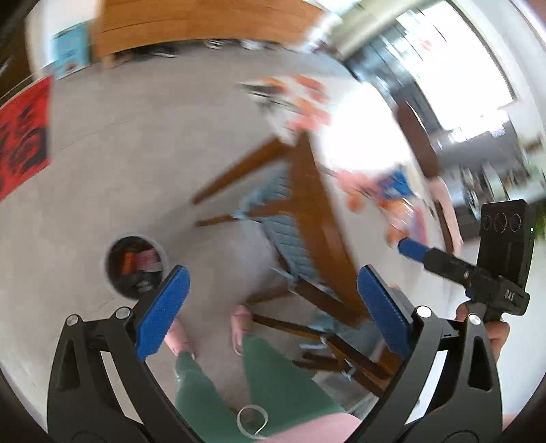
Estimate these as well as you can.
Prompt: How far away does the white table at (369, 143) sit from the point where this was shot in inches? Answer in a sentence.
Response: I'd say 20.7 inches.

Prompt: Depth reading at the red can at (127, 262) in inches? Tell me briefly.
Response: Estimated at 23.9 inches.

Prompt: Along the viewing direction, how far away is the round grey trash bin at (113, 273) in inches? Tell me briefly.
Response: About 21.9 inches.

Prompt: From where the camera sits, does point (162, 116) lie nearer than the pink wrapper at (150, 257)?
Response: no

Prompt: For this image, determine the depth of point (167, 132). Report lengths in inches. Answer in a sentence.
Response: It's 36.2 inches away.

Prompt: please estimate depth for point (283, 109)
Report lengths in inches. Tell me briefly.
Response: Approximately 14.3 inches.

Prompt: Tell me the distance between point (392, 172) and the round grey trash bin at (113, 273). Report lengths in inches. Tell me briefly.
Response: 35.6 inches

